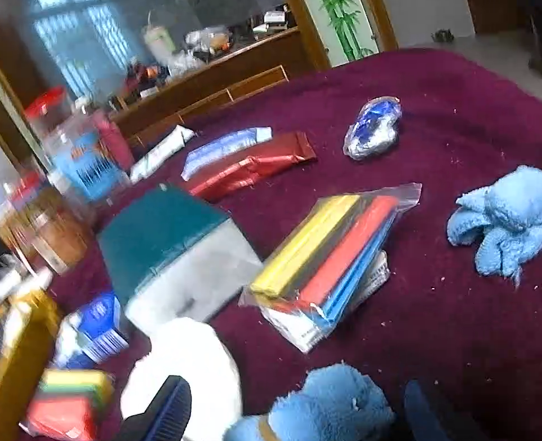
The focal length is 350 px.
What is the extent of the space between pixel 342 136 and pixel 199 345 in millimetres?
277

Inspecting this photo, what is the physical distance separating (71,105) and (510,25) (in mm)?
4988

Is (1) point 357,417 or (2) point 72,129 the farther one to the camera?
(2) point 72,129

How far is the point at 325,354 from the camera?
16.2 cm

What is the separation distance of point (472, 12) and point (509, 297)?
485.7cm

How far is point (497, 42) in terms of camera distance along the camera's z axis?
10.054 feet

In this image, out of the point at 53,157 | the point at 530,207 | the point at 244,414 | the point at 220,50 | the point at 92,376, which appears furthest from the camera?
the point at 220,50

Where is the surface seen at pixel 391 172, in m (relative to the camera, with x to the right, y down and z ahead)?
(0.097, -0.042, 0.272)

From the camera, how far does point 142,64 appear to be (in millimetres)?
1272

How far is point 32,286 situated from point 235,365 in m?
0.47

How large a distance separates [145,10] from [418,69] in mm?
1227

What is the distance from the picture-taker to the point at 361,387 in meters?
0.10

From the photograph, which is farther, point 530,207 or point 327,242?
point 327,242

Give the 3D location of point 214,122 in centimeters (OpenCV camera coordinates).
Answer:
(-10.7, -18.7, 63.0)

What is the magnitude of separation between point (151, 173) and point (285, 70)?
766 mm

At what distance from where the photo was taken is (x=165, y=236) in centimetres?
22.3

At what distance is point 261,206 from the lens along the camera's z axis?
31.4 cm

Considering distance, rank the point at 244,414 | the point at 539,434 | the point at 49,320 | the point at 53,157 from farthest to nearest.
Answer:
the point at 53,157 > the point at 49,320 > the point at 244,414 > the point at 539,434

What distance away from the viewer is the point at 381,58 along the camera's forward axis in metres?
0.56

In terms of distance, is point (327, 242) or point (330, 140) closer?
point (327, 242)

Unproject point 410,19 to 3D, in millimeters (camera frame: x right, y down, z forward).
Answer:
(1610, -2581, 3522)

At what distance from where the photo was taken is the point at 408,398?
0.302 ft

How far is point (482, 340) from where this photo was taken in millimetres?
129
